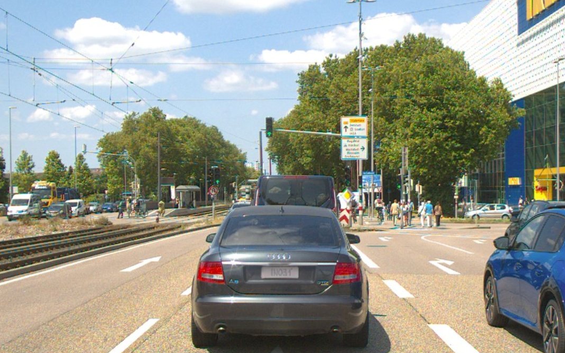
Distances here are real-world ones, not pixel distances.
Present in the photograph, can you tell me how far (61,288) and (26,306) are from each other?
8.52 feet

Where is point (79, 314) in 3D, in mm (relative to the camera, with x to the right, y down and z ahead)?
(-2716, 1758, 11518)

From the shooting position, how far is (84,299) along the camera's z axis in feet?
43.1

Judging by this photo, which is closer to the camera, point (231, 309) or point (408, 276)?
point (231, 309)

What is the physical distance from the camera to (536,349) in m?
8.71

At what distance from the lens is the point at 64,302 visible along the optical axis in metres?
12.9

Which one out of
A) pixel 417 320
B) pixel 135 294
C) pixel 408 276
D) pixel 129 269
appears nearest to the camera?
pixel 417 320

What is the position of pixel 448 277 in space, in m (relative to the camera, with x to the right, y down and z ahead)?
(3.35, 1.95, 17.17)

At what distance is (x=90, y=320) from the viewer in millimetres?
10915

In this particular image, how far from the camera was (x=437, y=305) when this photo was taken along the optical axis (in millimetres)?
12488

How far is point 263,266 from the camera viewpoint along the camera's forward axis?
26.6 feet

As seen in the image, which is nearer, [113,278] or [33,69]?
[113,278]

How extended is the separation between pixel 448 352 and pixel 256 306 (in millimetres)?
2060

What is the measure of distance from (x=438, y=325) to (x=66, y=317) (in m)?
4.76

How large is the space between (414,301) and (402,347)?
409 cm

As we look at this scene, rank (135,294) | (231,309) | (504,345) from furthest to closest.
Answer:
(135,294)
(504,345)
(231,309)

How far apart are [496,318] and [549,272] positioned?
9.79ft

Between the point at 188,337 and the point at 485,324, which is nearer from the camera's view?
the point at 188,337

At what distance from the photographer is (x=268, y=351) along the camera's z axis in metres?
8.37

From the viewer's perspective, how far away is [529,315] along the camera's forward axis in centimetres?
909

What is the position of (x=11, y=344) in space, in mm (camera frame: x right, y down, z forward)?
(-2854, 1696, 9098)

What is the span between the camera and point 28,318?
36.1 ft

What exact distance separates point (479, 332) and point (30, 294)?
24.6 ft
